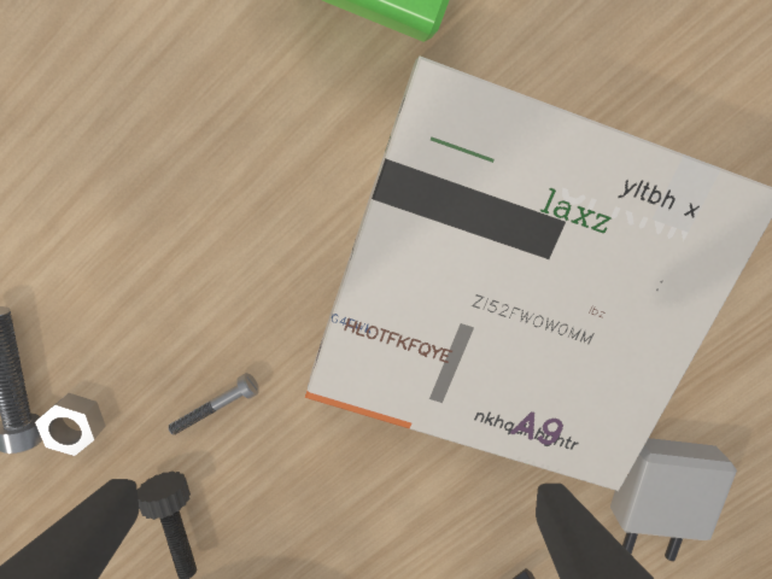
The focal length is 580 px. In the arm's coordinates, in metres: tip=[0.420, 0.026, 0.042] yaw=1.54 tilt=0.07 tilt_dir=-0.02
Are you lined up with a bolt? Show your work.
Bolt: pixel (217, 403)
Where the gripper would land: (350, 387)
Gap right in the image ~ -0.050 m
Gap up in the image ~ -0.018 m
Image right, in the arm's axes = (cos(yaw), sin(yaw)) = (cos(1.54), sin(1.54)) = (0.031, 1.000)
Image up, in the arm's axes = (-sin(yaw), cos(yaw)) = (-1.000, 0.031)
Move = gap right * image right + gap up * image up = -0.050 * (0.031, 1.000) + (-0.018) * (-1.000, 0.031) = (0.016, -0.051) m
Target = tip + move = (0.420, 0.026) + (0.016, -0.051) = (0.436, -0.025) m
Length of the move = sqrt(0.016**2 + (-0.051)**2) = 0.053 m
Lined up (within 0.02 m)? 0.053 >= 0.02, so no
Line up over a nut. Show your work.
Nut: pixel (65, 434)
Where the gripper would land: (350, 387)
Gap right in the image ~ -0.112 m
Gap up in the image ~ -0.034 m
Image right, in the arm's axes = (cos(yaw), sin(yaw)) = (cos(1.54), sin(1.54)) = (0.031, 1.000)
Image up, in the arm's axes = (-sin(yaw), cos(yaw)) = (-1.000, 0.031)
Move = gap right * image right + gap up * image up = -0.112 * (0.031, 1.000) + (-0.034) * (-1.000, 0.031) = (0.031, -0.113) m
Target = tip + move = (0.420, 0.026) + (0.031, -0.113) = (0.451, -0.087) m
Length of the move = sqrt(0.031**2 + (-0.113)**2) = 0.117 m
Lined up already (within 0.02 m)? 0.117 >= 0.02, so no
